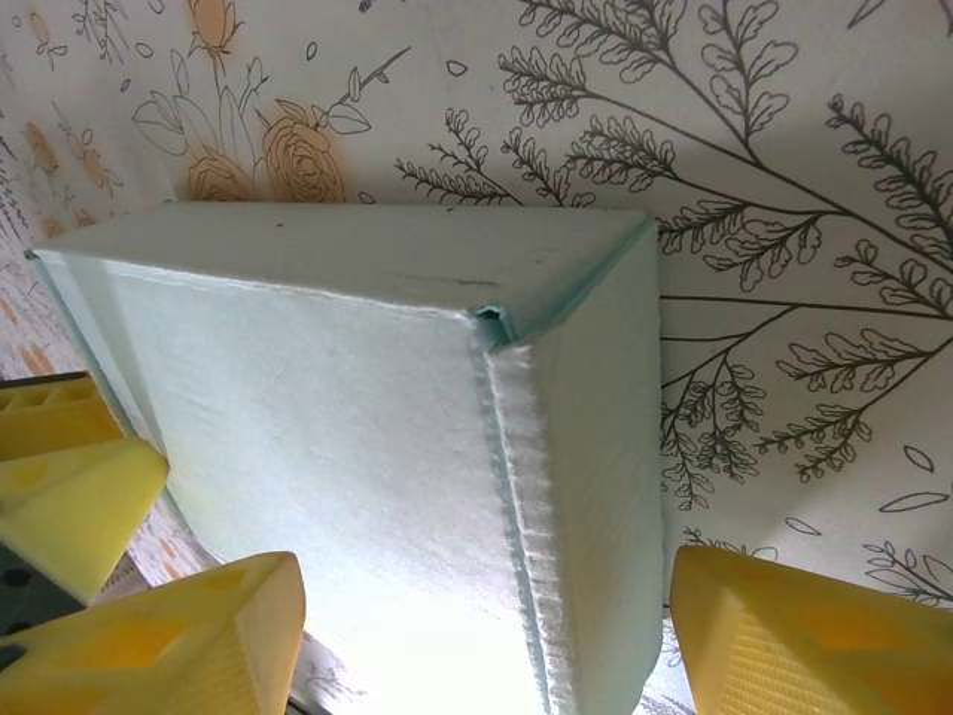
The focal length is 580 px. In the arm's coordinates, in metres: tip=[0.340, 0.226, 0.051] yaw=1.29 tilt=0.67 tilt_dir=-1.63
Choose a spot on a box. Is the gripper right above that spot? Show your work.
Box: at (402, 395)
Going straight down, the gripper lands at: (488, 578)
Gap right in the picture ≈ -0.013 m
Gap up in the picture ≈ 0.033 m
Picture right, in the arm's axes = (cos(yaw), sin(yaw)) = (cos(1.29), sin(1.29)) = (0.277, 0.961)
Picture up, in the arm's axes = (-sin(yaw), cos(yaw)) = (-0.961, 0.277)
Move = gap right · picture right + gap up · picture up = -0.013 · (0.277, 0.961) + 0.033 · (-0.961, 0.277) = (-0.035, -0.003) m
Goal = tip + move = (0.340, 0.226) + (-0.035, -0.003) = (0.305, 0.223) m
Distance to move = √((-0.035)² + (-0.003)²) = 0.035 m
Lined up (within 0.02 m)? 0.035 ≥ 0.02, so no
